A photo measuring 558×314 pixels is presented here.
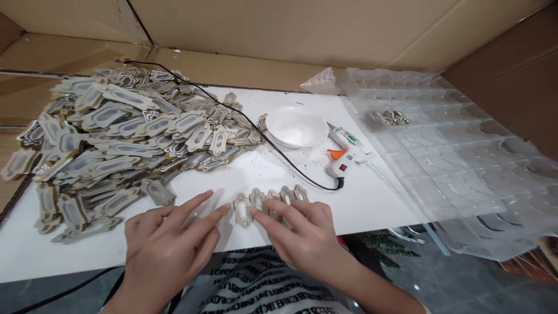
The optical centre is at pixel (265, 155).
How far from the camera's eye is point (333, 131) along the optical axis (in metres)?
0.29

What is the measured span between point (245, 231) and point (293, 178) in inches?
5.01

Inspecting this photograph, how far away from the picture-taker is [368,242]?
0.80 meters

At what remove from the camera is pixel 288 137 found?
262 millimetres

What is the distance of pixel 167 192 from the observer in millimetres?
196

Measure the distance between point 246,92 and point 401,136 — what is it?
1.253 feet

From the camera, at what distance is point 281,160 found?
25.8 centimetres

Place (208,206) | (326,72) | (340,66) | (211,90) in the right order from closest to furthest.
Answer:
(208,206)
(211,90)
(326,72)
(340,66)

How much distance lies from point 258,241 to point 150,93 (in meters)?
0.31

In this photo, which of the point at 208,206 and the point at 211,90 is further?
the point at 211,90

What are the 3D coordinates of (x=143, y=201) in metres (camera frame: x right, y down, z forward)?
(-0.176, 0.087, 0.197)

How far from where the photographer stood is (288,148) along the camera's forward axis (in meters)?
0.28

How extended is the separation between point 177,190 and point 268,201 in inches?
5.47

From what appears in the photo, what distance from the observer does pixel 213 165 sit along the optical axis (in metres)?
0.22

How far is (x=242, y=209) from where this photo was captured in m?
0.21

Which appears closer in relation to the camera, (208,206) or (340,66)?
(208,206)

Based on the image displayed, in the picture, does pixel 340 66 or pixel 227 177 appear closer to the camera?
pixel 227 177

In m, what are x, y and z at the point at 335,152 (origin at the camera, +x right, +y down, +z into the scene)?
(0.136, -0.008, 0.271)

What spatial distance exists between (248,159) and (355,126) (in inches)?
11.25

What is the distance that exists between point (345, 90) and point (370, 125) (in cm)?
14.8

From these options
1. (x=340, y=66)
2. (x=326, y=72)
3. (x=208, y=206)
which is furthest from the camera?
(x=340, y=66)

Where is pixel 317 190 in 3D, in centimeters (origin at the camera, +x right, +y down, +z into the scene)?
(9.1, 8.2, 24.2)

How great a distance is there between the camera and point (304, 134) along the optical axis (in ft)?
0.89
